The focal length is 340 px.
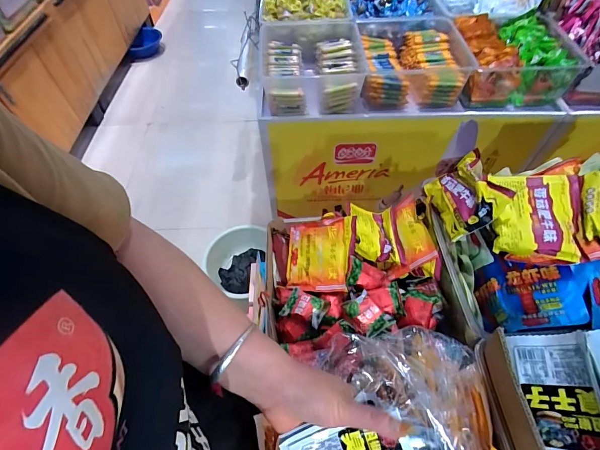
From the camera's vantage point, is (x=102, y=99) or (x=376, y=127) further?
(x=102, y=99)

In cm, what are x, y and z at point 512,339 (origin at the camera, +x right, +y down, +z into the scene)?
(23.9, 12.8, 38.0)

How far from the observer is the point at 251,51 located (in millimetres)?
1324

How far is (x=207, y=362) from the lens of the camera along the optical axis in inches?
12.92

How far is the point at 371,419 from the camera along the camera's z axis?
301 mm

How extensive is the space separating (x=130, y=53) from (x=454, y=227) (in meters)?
2.45

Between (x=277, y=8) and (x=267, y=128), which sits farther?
(x=277, y=8)

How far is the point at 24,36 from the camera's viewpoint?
1483 mm

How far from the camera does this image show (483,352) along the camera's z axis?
0.44 m

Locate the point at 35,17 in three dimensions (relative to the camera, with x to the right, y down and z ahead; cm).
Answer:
(-115.3, -90.4, 147.8)

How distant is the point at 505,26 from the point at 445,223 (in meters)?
0.89

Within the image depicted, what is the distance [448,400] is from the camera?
404 mm

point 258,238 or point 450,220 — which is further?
point 258,238

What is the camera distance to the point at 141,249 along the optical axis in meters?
0.33

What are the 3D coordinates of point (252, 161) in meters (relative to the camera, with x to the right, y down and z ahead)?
(-0.267, -0.362, 1.923)

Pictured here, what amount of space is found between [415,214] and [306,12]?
91.2cm

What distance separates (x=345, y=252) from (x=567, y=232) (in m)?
0.31

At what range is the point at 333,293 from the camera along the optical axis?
1.866 ft

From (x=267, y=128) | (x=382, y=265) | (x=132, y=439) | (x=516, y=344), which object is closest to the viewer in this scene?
(x=132, y=439)

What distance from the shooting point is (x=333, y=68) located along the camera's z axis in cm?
102.3

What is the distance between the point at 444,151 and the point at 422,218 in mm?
562

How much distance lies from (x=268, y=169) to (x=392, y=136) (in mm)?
412

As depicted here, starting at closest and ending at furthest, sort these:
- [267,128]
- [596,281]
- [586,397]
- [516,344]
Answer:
1. [586,397]
2. [516,344]
3. [596,281]
4. [267,128]
